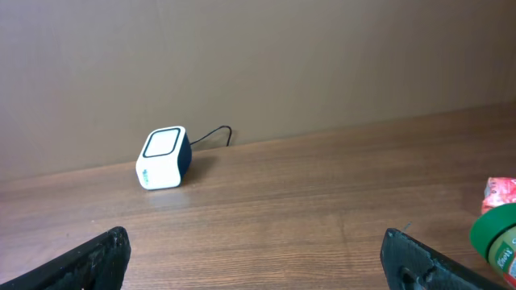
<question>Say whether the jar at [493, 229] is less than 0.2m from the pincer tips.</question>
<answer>No</answer>
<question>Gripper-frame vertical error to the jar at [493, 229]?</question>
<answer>0.096m down</answer>
